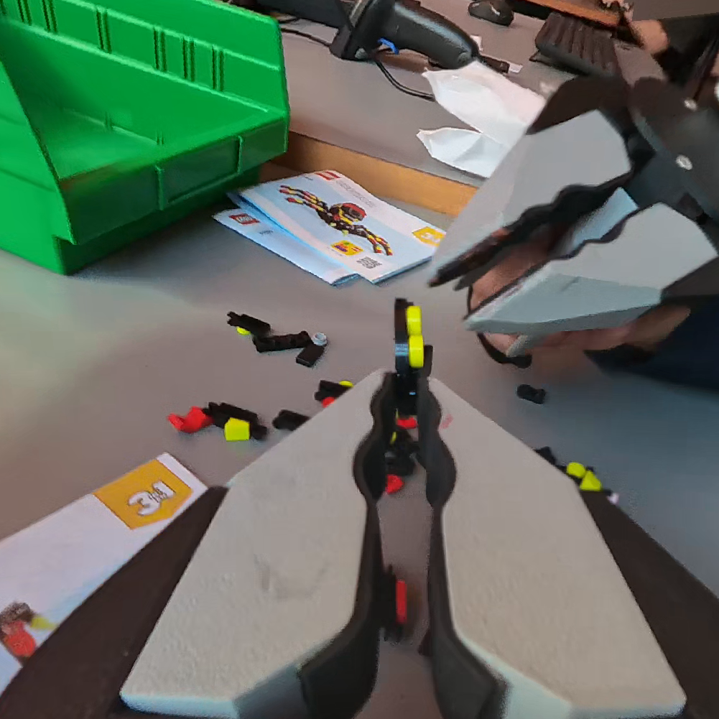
<question>What's the camera depth reading for pixel (337, 268)?</question>
<answer>~37.0cm</answer>
<question>Pixel (198, 75) and pixel (228, 543): which one is nearer to the camera?</question>
<answer>pixel (228, 543)</answer>
<question>Pixel (705, 623) — depth?</question>
<answer>~6.6cm</answer>
